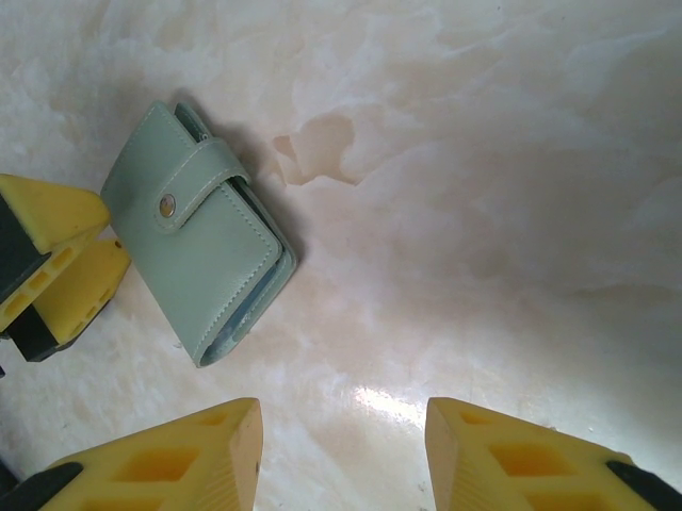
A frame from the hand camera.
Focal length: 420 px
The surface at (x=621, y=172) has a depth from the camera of 4 inches.
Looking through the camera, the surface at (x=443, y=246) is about 5 inches away.
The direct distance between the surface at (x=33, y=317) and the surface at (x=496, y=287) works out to 9 inches.
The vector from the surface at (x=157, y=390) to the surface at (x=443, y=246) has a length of 7 inches.
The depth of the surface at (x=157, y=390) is 9 inches.
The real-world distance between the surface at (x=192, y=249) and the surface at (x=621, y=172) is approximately 6 inches.
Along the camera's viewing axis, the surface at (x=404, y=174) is 6 inches out.
